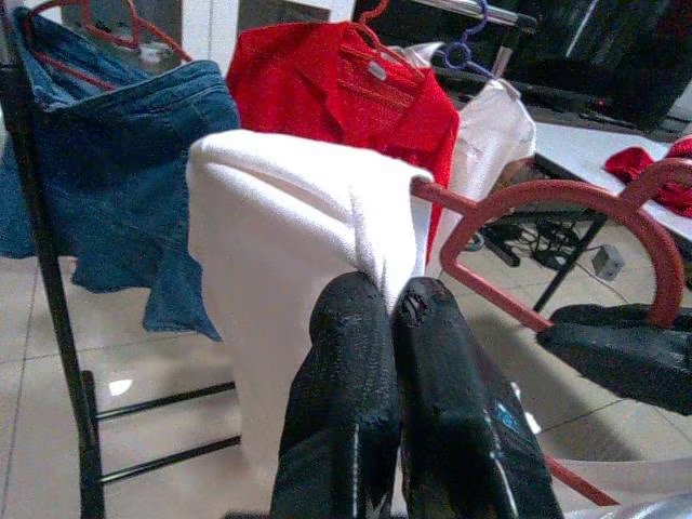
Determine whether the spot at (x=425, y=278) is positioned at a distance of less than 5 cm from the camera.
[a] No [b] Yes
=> [a] No
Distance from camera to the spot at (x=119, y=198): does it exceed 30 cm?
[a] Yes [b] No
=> [a] Yes
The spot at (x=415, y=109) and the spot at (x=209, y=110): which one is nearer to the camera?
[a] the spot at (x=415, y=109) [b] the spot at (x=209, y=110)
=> [b] the spot at (x=209, y=110)
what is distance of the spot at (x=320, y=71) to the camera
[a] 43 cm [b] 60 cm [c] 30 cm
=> [b] 60 cm
